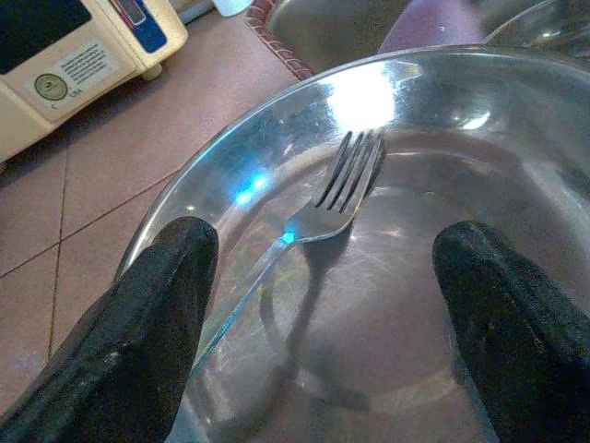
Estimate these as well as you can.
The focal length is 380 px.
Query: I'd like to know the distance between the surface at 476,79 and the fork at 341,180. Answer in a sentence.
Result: It comes to 0.063 metres.
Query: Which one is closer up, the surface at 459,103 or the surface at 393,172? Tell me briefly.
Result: The surface at 459,103, by the look of it.
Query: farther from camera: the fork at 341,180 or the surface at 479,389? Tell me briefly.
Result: Looks like the fork at 341,180.
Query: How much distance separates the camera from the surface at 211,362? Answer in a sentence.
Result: The depth is 0.138 metres.
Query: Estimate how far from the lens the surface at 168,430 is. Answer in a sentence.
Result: Its depth is about 0.070 metres.
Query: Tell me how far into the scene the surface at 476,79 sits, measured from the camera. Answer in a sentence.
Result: The depth is 0.129 metres.
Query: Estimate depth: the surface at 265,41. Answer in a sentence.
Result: I'd say 0.276 metres.
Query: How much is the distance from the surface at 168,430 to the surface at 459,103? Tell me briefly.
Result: approx 0.136 metres
